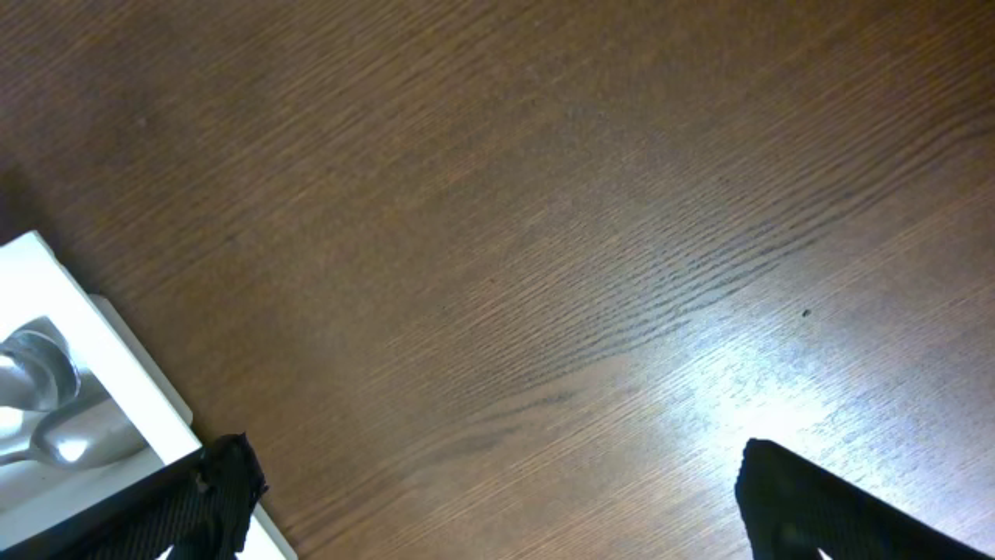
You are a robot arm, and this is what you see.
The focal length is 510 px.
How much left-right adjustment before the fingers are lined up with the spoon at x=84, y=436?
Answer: left by 8 inches
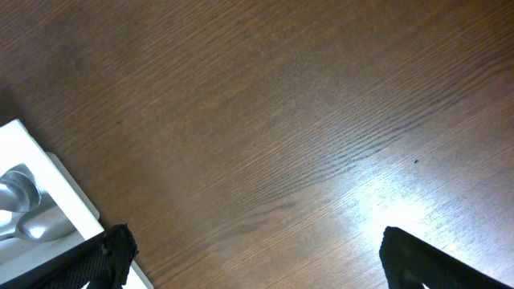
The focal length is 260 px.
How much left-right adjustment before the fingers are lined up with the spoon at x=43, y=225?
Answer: left by 8 inches
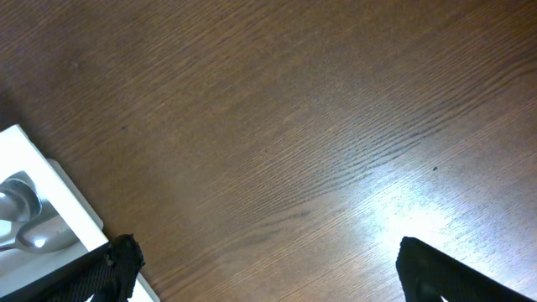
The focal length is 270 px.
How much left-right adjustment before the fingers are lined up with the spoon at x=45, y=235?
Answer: left by 8 inches
